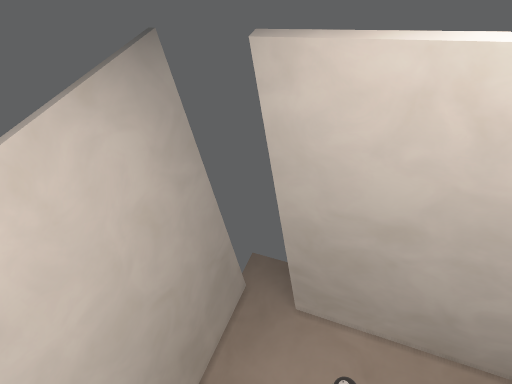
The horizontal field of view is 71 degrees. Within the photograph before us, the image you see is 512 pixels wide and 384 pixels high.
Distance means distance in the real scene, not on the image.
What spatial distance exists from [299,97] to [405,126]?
1.447ft

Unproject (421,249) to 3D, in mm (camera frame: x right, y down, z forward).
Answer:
(872, 303, 1875)

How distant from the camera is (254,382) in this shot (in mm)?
2709

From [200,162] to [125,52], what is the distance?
830mm

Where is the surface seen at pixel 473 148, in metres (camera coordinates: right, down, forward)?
(0.827, -0.165, 1.353)

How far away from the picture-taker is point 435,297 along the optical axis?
2.13 metres

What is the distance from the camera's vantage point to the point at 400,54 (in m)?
1.22

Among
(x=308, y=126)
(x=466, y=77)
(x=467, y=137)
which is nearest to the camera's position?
(x=466, y=77)

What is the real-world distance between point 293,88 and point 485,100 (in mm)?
692

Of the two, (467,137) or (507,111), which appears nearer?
(507,111)

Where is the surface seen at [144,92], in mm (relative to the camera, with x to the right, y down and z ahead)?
(-517, -461, 1649)

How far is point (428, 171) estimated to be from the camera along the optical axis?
1509 millimetres

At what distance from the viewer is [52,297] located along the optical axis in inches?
55.20

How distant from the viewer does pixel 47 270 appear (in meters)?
1.36

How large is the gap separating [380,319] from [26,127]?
8.081 ft

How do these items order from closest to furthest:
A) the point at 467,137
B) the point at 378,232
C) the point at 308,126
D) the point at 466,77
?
the point at 466,77
the point at 467,137
the point at 308,126
the point at 378,232

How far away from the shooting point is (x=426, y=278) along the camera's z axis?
2.03 metres

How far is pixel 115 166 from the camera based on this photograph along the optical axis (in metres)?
1.57

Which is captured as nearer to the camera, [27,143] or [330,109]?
[27,143]

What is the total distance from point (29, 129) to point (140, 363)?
1.45m

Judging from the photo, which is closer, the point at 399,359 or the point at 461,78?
the point at 461,78

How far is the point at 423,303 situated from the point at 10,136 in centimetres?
230.2

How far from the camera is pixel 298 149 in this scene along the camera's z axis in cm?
171.9
